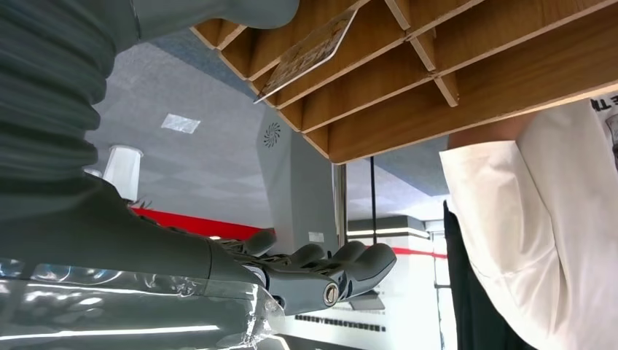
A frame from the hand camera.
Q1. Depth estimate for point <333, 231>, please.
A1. 42.6 inches

